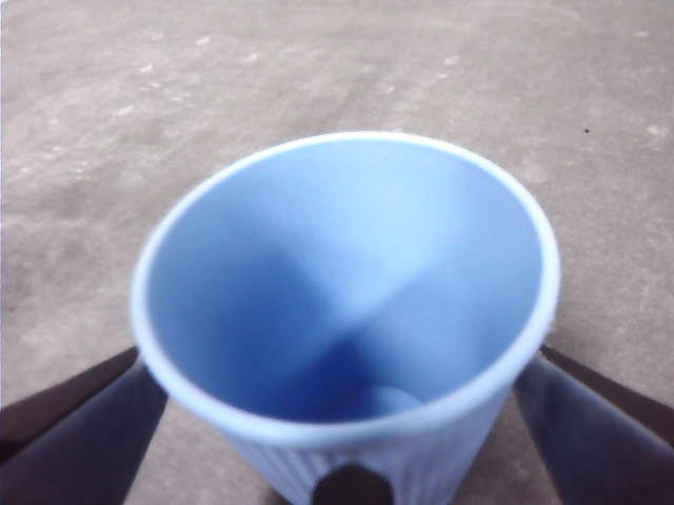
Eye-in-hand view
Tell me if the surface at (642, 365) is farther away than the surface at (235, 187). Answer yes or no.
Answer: yes
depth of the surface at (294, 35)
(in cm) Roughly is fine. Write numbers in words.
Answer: forty-seven centimetres
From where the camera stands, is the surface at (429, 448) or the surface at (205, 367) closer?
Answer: the surface at (429, 448)
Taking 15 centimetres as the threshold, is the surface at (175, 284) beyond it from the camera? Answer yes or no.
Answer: no
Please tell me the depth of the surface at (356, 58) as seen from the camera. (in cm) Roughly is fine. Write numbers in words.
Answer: forty-one centimetres
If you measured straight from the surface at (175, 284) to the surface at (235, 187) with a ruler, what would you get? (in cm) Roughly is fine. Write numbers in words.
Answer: three centimetres
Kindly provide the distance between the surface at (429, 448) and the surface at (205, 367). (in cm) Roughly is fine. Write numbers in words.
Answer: five centimetres
